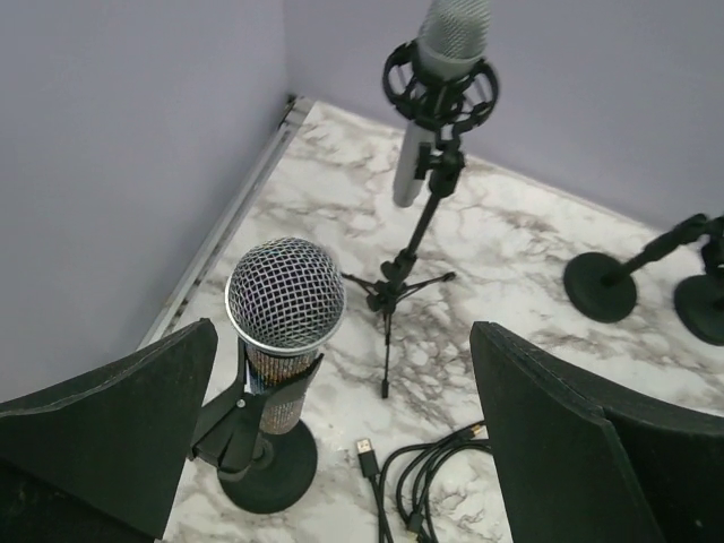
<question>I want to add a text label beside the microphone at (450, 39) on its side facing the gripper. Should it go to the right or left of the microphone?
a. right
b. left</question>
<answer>b</answer>
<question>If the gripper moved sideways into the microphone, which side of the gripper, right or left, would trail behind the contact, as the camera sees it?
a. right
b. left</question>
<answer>b</answer>
